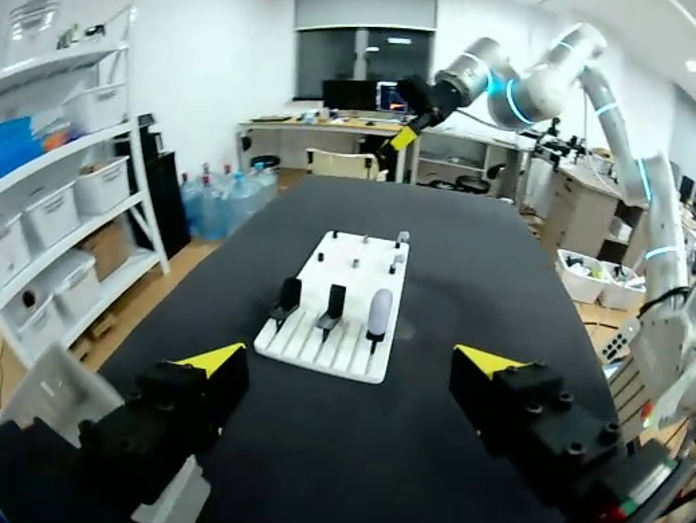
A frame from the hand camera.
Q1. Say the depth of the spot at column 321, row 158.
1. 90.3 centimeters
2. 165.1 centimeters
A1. 2

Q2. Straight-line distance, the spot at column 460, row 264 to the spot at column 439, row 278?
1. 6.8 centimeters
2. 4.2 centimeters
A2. 1

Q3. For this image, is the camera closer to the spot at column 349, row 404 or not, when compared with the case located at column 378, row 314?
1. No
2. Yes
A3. 2

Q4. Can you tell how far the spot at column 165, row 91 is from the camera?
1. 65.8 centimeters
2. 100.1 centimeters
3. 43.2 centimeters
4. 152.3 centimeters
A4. 4

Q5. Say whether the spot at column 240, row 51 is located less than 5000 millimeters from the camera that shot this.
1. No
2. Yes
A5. 2

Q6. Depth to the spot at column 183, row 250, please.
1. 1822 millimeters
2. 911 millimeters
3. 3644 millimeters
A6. 1

